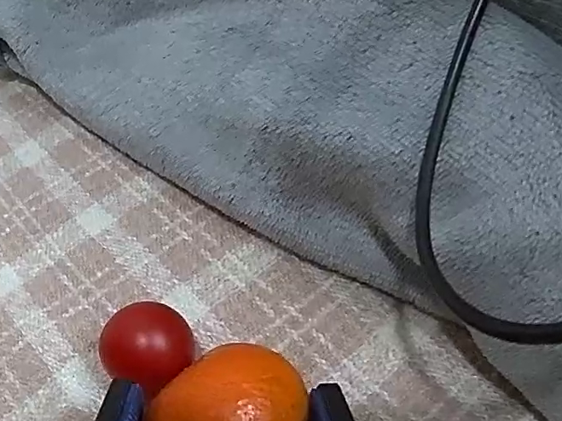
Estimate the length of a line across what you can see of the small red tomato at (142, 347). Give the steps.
Real size ~ 2.4 cm
Opposite edges: (110, 375), (180, 315)
Apparent size = sqrt((180 - 110)**2 + (375 - 315)**2) = 92 px
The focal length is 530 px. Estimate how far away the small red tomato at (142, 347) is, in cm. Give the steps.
Distance from the camera = focal length * real size / apparent size = 530 * 2.4 / 92 = 13.8 cm
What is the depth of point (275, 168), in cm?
14.7
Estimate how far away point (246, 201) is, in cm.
15.7
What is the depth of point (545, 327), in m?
0.07
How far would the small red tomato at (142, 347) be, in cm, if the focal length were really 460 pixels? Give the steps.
Distance from the camera = focal length * real size / apparent size = 460 * 2.4 / 92 = 12.0 cm
